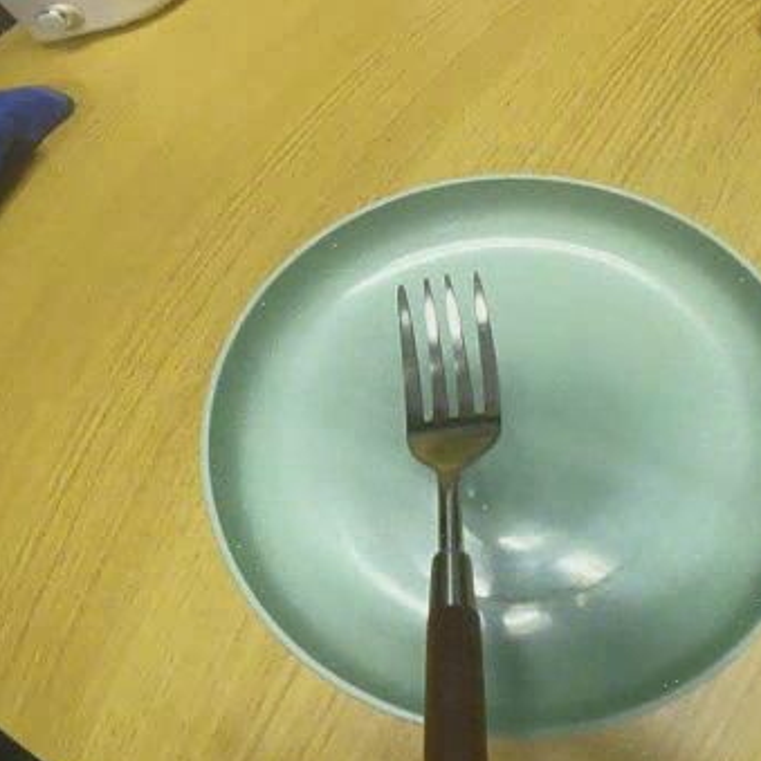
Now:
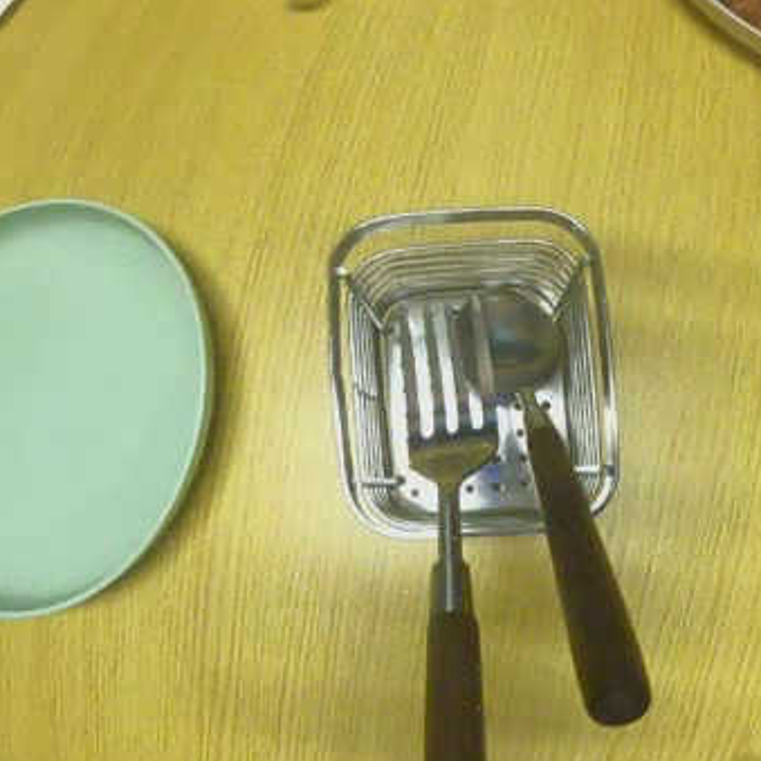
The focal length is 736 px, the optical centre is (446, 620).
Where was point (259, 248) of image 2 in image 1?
out of view
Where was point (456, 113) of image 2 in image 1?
out of view
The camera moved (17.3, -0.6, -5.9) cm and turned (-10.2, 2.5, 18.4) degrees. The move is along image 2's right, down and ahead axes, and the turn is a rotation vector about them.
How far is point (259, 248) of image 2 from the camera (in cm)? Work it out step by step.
Match in image 1: out of view, so can't triangulate
Depth ≈ 27.3 cm
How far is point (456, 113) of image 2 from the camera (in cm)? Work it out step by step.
Match in image 1: out of view, so can't triangulate
Depth ≈ 25.2 cm
